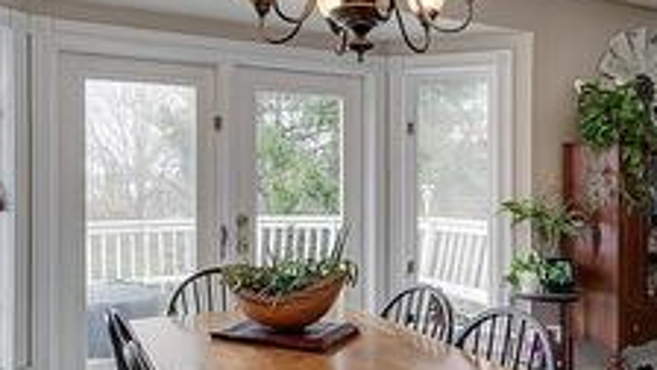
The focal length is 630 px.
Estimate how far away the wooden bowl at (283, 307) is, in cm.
197.3
